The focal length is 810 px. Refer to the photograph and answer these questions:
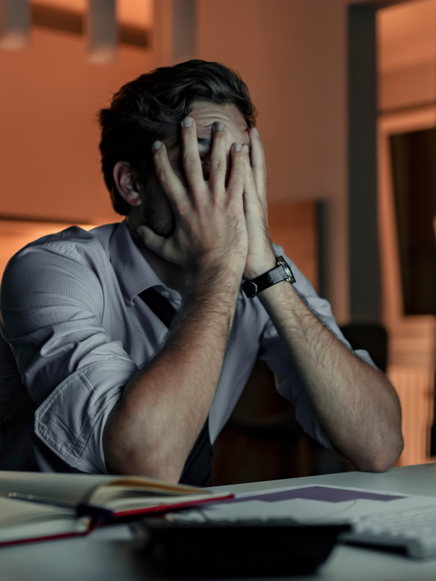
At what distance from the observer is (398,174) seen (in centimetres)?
509

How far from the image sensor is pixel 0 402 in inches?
48.8

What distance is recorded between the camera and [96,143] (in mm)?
5087

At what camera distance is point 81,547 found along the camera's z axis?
576 millimetres

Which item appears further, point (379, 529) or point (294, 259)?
point (294, 259)

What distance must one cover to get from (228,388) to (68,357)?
0.44 meters

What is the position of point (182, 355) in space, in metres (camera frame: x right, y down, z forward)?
(-0.05, 0.08, 1.03)

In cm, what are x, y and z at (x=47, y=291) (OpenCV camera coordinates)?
(-24, 0, 115)

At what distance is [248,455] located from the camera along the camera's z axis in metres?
1.69

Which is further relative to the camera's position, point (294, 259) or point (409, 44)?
point (409, 44)

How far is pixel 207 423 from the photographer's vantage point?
1.27 metres

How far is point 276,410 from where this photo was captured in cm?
172

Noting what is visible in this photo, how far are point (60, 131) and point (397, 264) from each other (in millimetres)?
2264

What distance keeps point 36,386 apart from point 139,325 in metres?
0.27

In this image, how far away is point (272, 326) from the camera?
57.2 inches

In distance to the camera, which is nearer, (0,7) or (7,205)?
(0,7)

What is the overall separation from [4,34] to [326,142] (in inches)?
54.2

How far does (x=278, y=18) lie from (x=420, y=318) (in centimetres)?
212

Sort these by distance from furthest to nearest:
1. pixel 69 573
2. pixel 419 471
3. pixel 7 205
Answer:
pixel 7 205, pixel 419 471, pixel 69 573

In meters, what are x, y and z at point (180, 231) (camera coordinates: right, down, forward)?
(-0.06, -0.09, 1.29)

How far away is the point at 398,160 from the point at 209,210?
13.3ft

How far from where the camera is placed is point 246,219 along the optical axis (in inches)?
52.5

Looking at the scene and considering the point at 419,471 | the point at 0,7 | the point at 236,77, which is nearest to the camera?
the point at 419,471
